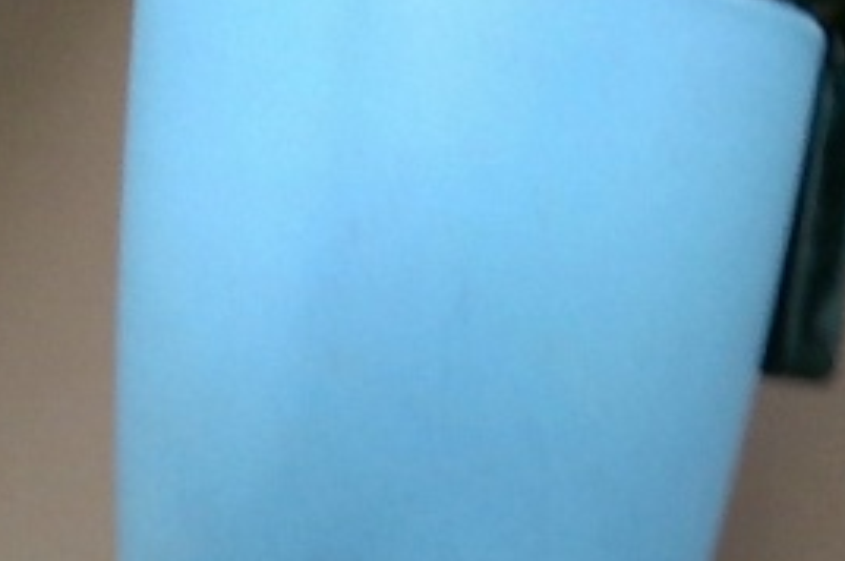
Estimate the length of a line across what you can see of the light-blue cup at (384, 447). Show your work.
Actual span ≈ 6.5 cm
Endpoints: (116, 420), (728, 482)
Span in pixels = √((728 - 116)² + (482 - 420)²) = 615 px
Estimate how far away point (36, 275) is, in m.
0.550
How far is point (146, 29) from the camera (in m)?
0.120
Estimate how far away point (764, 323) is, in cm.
13.3
